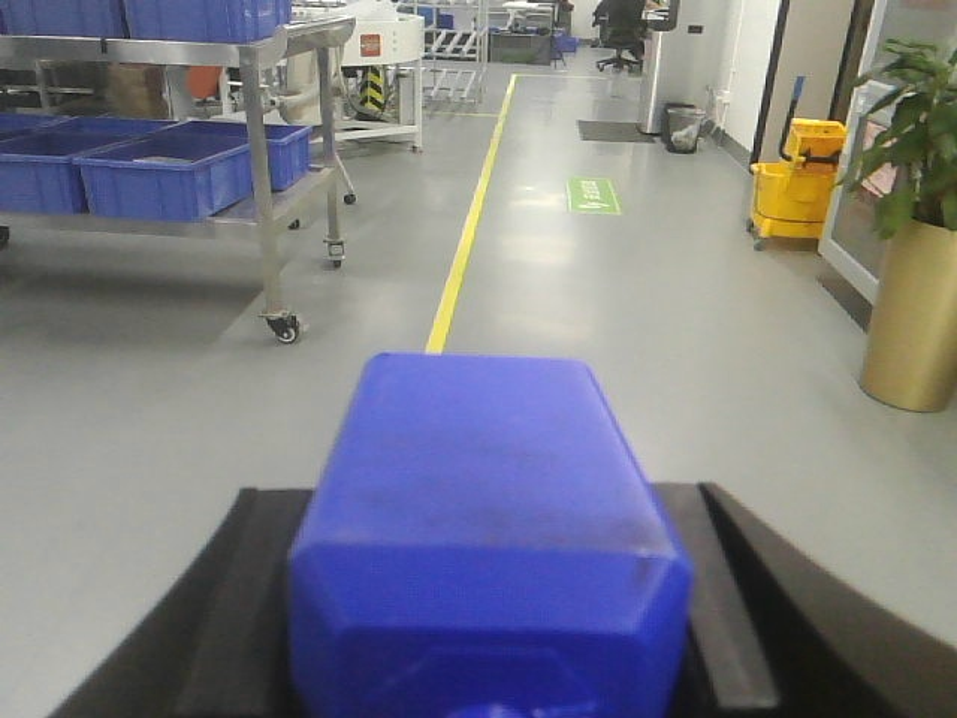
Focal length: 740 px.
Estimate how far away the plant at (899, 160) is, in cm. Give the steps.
Real span ≈ 45.6 cm
Endpoints: (899, 41), (899, 229)
Apparent span = 229 − 41 = 188 px
Distance from the camera = focal length × real span / apparent span = 740 × 45.6 / 188 = 179.5 cm
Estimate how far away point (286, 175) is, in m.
2.476
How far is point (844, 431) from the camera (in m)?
1.894
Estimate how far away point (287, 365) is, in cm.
213.3
